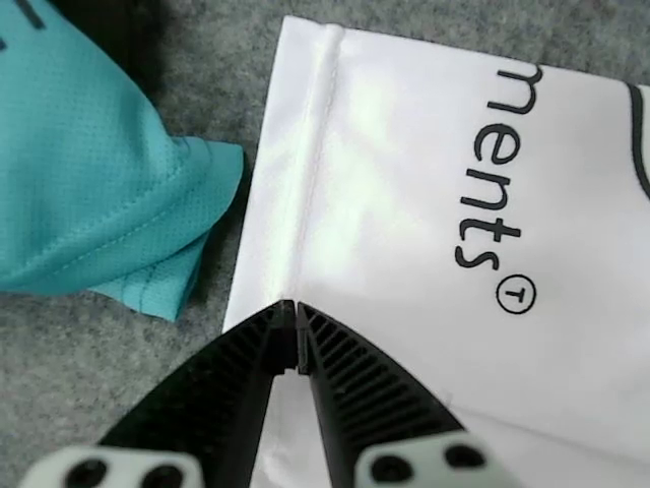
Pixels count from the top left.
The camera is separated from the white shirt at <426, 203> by 0.138 meters.
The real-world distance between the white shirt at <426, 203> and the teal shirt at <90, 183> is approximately 0.091 meters.
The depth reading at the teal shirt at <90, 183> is 0.112 meters.
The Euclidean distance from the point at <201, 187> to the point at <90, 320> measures 0.062 meters.
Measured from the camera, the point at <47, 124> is 0.105 meters away.
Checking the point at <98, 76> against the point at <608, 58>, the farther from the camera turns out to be the point at <608, 58>.
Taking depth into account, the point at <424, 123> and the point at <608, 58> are 0.059 meters apart.
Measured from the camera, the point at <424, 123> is 0.138 meters away.
